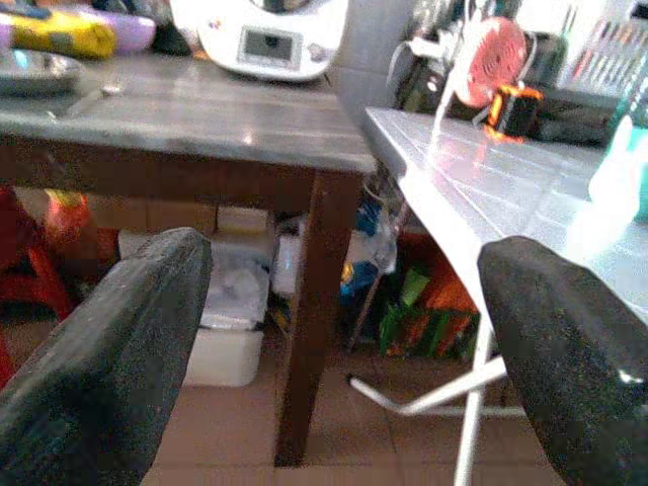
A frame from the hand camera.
> I need to know which is nearer the camera, the spot at pixel (279,193) or the spot at pixel (561,321).
the spot at pixel (561,321)
> Compare the depth of the spot at pixel (569,431) and the spot at pixel (281,111); which is closer to the camera?
the spot at pixel (569,431)
> closer one? the spot at pixel (375,326) / the spot at pixel (346,221)
the spot at pixel (346,221)
> In three-dimensional space, how far apart are the spot at pixel (375,326) and the spot at pixel (561,321)?
1.138 meters
> Give the depth of the spot at pixel (218,164) relative to the camera.
0.490 meters
> What's the 3D distance the spot at pixel (346,221) to the spot at pixel (569,431)?
0.489 meters
> The spot at pixel (279,193) is how far from the spot at pixel (218,164)?
0.085 meters
